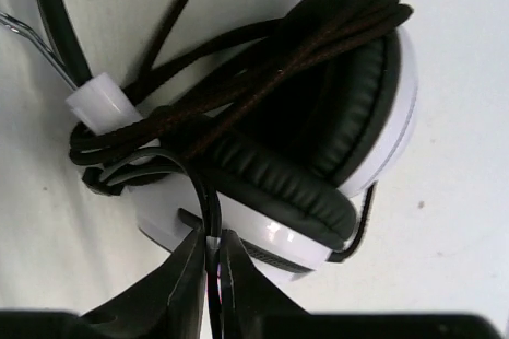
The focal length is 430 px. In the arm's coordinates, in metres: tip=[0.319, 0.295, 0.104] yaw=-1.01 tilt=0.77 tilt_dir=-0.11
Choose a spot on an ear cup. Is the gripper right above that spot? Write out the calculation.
Ear cup: pixel (253, 175)
Spot straight below the gripper: (133, 177)
Gap right in the picture ≈ 0.013 m
Gap up in the picture ≈ 0.023 m
Picture right, in the arm's axes = (cos(yaw), sin(yaw)) = (cos(-1.01), sin(-1.01)) = (0.532, -0.847)
Picture up, in the arm's axes = (-sin(yaw), cos(yaw)) = (0.847, 0.532)
Move = gap right * picture right + gap up * picture up = 0.013 * (0.532, -0.847) + 0.023 * (0.847, 0.532) = (0.026, 0.001) m
Goal = tip + move = (0.319, 0.295) + (0.026, 0.001) = (0.345, 0.296) m
Length of the move = sqrt(0.026^2 + 0.001^2) = 0.026 m
Lined up (within 0.02 m)? 0.026 >= 0.02, so no
